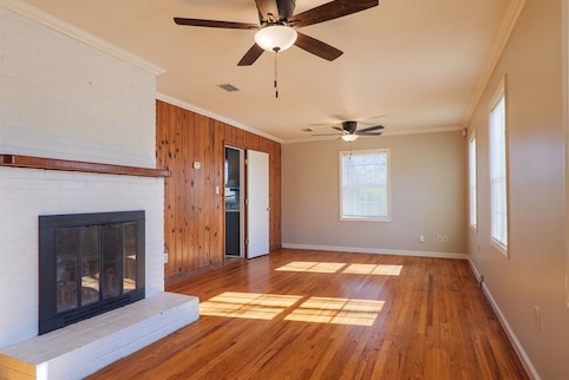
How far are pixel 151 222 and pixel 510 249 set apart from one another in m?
3.10

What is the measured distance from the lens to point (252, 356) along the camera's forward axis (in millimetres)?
2597

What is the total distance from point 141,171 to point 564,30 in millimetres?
3016

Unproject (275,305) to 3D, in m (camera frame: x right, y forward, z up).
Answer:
(-0.10, 3.88, -1.24)

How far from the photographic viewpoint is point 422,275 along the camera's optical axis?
5.39m

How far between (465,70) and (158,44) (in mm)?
3034

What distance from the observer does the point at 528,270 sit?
2.48m

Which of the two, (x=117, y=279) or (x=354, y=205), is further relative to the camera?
(x=354, y=205)

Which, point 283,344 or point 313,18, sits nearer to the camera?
point 313,18

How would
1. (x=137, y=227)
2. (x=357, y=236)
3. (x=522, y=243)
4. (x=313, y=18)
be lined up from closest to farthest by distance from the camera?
(x=313, y=18) → (x=522, y=243) → (x=137, y=227) → (x=357, y=236)

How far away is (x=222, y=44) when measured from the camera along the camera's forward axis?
10.0 feet

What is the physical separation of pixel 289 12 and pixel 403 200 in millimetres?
5500

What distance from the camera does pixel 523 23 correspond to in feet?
8.23

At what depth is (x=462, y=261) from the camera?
6.61 m

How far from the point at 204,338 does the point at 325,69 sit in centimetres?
278

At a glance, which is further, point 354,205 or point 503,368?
point 354,205

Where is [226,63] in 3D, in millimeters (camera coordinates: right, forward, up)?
(-571, 3497, 1219)

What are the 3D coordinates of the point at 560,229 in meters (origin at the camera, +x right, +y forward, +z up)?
(1.35, 1.87, -0.20)

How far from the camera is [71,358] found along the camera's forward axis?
217cm

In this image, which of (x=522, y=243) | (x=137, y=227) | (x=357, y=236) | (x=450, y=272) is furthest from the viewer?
(x=357, y=236)

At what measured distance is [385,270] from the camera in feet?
18.8

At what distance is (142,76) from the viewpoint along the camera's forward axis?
3430mm

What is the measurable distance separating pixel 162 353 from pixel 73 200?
1340 mm
